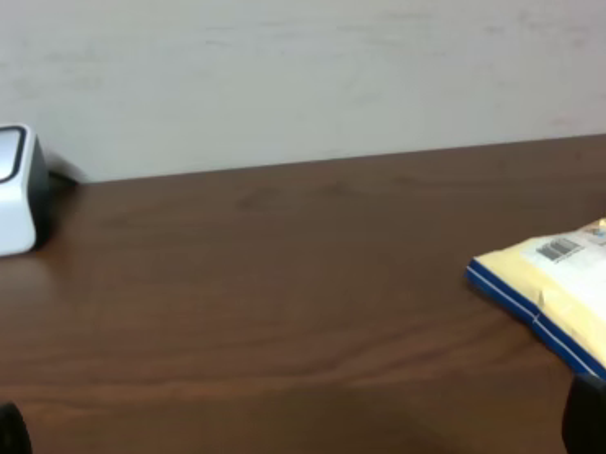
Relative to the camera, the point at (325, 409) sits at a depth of 30.5 cm.
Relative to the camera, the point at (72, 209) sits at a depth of 54.7 cm.
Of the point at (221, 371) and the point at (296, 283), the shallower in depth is the point at (221, 371).
